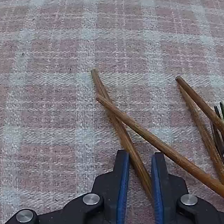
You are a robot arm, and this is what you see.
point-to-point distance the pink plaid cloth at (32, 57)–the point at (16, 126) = 5 centimetres.
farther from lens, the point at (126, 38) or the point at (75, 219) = The point at (126, 38).
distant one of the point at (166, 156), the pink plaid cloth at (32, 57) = The pink plaid cloth at (32, 57).
